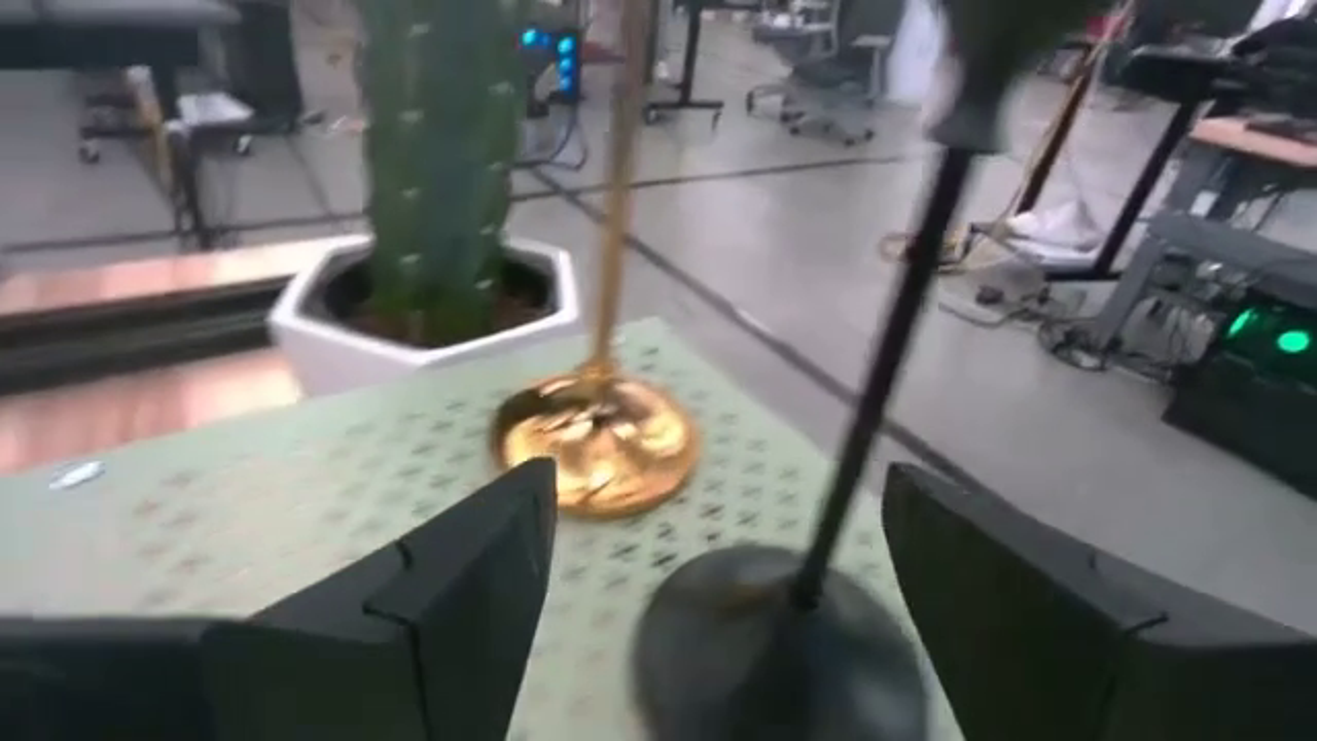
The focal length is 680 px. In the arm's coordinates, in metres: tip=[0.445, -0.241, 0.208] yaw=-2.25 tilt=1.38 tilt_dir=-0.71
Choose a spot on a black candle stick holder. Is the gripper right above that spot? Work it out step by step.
Black candle stick holder: pixel (793, 597)
Spot straight below the gripper: (679, 697)
Offset right in the picture ≈ 0.023 m
Offset up in the picture ≈ 0.015 m
Picture right, in the arm's axes = (cos(yaw), sin(yaw)) = (cos(-2.25), sin(-2.25)) = (-0.628, -0.778)
Picture up, in the arm's axes = (-sin(yaw), cos(yaw)) = (0.778, -0.628)
Move = offset right · picture right + offset up · picture up = 0.023 · (-0.628, -0.778) + 0.015 · (0.778, -0.628) = (-0.003, -0.027) m
Goal = tip + move = (0.445, -0.241) + (-0.003, -0.027) = (0.442, -0.268) m
Distance to move = √((-0.003)² + (-0.027)²) = 0.027 m
Lined up (within 0.02 m)? 0.027 ≥ 0.02, so no
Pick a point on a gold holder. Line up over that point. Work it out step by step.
Gold holder: pixel (597, 445)
Spot straight below the gripper: (679, 697)
Offset right in the picture ≈ -0.023 m
Offset up in the picture ≈ 0.074 m
Picture right, in the arm's axes = (cos(yaw), sin(yaw)) = (cos(-2.25), sin(-2.25)) = (-0.628, -0.778)
Picture up, in the arm's axes = (-sin(yaw), cos(yaw)) = (0.778, -0.628)
Move = offset right · picture right + offset up · picture up = -0.023 · (-0.628, -0.778) + 0.074 · (0.778, -0.628) = (0.072, -0.029) m
Goal = tip + move = (0.445, -0.241) + (0.072, -0.029) = (0.517, -0.270) m
Distance to move = √(0.072² + (-0.029)²) = 0.078 m
Already lined up (within 0.02 m)? 0.078 ≥ 0.02, so no
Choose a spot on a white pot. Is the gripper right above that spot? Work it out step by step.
White pot: pixel (346, 359)
Spot straight below the gripper: (679, 697)
Offset right in the picture ≈ -0.129 m
Offset up in the picture ≈ 0.155 m
Picture right, in the arm's axes = (cos(yaw), sin(yaw)) = (cos(-2.25), sin(-2.25)) = (-0.628, -0.778)
Picture up, in the arm's axes = (-sin(yaw), cos(yaw)) = (0.778, -0.628)
Move = offset right · picture right + offset up · picture up = -0.129 · (-0.628, -0.778) + 0.155 · (0.778, -0.628) = (0.202, 0.003) m
Goal = tip + move = (0.445, -0.241) + (0.202, 0.003) = (0.647, -0.238) m
Distance to move = √(0.202² + 0.003²) = 0.202 m
Lined up (within 0.02 m)? 0.202 ≥ 0.02, so no
